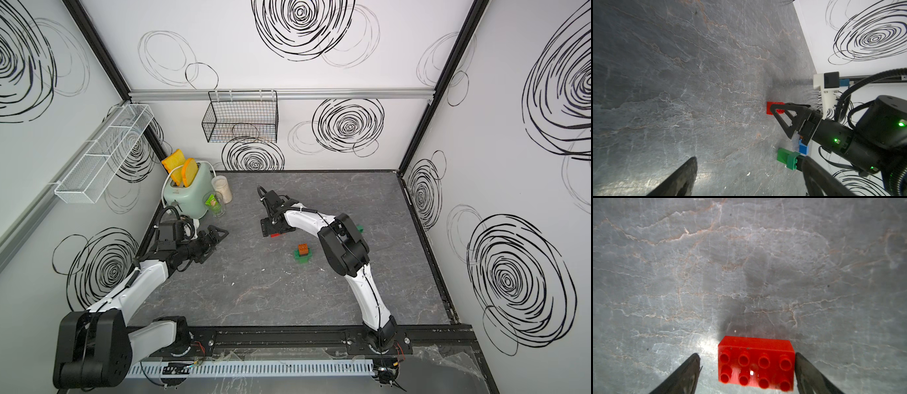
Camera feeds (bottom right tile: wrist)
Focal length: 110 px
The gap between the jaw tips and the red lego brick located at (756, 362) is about 0.9 cm.
